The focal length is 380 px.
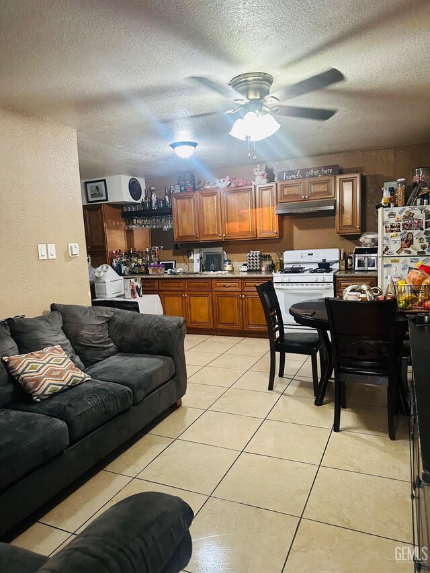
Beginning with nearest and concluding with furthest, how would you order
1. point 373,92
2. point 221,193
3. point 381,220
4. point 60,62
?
point 60,62, point 373,92, point 381,220, point 221,193

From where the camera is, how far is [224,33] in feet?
6.76

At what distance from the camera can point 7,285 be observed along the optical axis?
2857mm

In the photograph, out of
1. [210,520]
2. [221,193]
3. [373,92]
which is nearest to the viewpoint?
[210,520]

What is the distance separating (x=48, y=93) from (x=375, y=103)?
2616 millimetres

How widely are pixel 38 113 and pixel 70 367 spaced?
208cm

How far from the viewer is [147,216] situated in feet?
20.6

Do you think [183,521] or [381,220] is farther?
[381,220]

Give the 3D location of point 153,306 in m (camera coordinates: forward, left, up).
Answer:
(5.12, 0.84, -0.27)

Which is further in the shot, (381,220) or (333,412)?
(381,220)

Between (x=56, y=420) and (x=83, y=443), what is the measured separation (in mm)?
244

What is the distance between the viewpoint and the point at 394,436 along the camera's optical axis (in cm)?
252

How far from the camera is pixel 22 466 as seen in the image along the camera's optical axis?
5.91 feet

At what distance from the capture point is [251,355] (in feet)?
15.0

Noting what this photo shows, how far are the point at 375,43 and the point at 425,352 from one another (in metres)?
1.86

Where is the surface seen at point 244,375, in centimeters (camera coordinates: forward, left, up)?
(390, -30, -92)

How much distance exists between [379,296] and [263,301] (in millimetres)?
1000

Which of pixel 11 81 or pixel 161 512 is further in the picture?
pixel 11 81

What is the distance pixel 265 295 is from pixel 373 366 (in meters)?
1.16

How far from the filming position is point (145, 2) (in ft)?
5.79

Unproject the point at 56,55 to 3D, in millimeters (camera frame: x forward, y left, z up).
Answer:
(2184, 924, 1344)

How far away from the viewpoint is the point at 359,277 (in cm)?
470

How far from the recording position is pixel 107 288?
5098 millimetres
